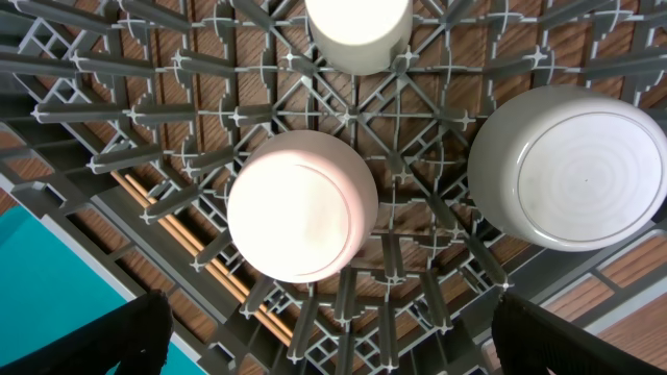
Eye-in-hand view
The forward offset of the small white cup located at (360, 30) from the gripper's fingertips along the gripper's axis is 13.0 cm.
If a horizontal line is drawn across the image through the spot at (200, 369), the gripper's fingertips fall above it.
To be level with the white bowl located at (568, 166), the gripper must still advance 12.2 cm.
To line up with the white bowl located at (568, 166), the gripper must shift right.
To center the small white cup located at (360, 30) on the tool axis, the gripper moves 1.5 cm right and 7.2 cm up.
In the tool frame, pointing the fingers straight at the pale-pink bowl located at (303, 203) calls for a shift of 1.9 cm left and 3.5 cm down.
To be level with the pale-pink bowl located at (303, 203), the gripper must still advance 13.2 cm.
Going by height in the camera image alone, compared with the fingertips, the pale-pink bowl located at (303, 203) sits higher.
